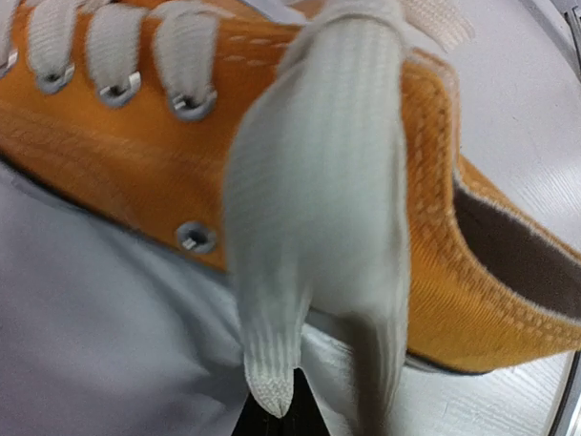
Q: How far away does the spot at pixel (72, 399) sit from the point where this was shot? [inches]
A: ~2.9 inches
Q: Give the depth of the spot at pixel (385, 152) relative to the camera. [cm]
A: ~4.6 centimeters
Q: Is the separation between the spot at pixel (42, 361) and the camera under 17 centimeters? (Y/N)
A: Y
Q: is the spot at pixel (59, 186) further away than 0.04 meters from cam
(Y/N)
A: Y
